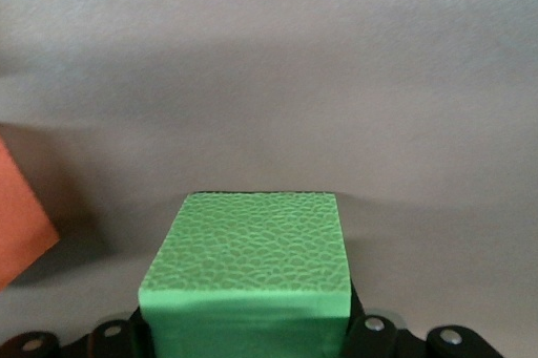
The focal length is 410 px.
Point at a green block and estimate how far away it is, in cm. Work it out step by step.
Location: (244, 295)
Opposite edges: (140, 289), (350, 289)
Span in the image = 350 − 140 = 210 px
Actual span ≈ 6.0 cm
Distance = focal length × actual span / span in the image = 410 × 6.0 / 210 = 11.7 cm
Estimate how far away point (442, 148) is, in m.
0.161
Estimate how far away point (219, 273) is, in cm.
12.2
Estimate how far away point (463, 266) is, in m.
0.174
